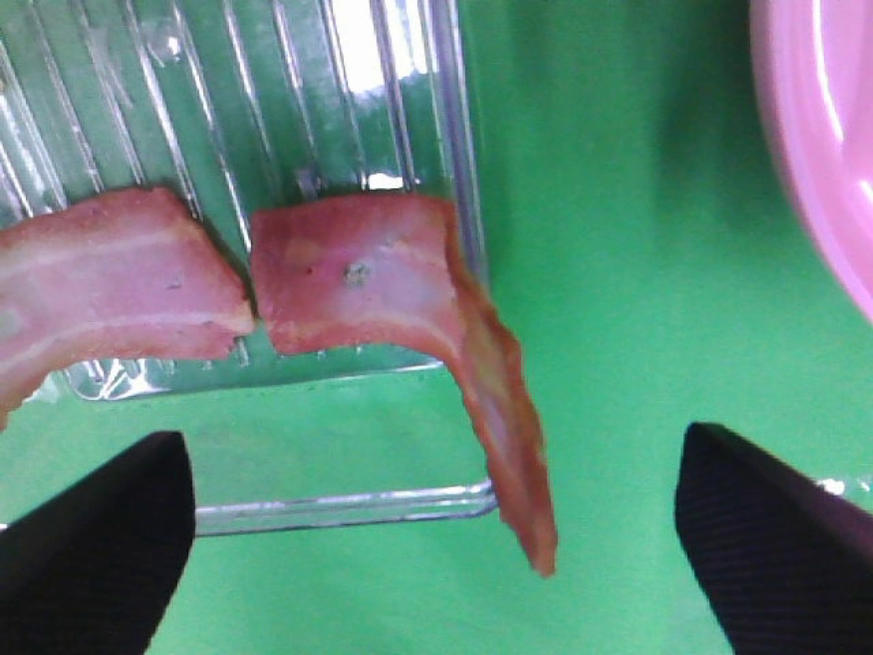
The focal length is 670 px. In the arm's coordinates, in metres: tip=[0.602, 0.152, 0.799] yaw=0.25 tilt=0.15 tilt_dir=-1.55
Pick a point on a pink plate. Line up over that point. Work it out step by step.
Pink plate: at (810, 44)
Spot straight below the gripper: (439, 301)
Offset right in the picture ≈ 0.071 m
Offset up in the picture ≈ 0.068 m
Picture right, in the arm's axes = (cos(yaw), sin(yaw)) = (cos(0.25), sin(0.25)) = (0.969, 0.247)
Picture up, in the arm's axes = (-sin(yaw), cos(yaw)) = (-0.247, 0.969)
Move = offset right × picture right + offset up × picture up = 0.071 × (0.969, 0.247) + 0.068 × (-0.247, 0.969) = (0.052, 0.083) m
Target = tip + move = (0.602, 0.152) + (0.052, 0.083) = (0.654, 0.235) m
Length of the move = √(0.052² + 0.083²) = 0.098 m
Lined up before the move (within 0.02 m)? 0.098 ≥ 0.02, so no
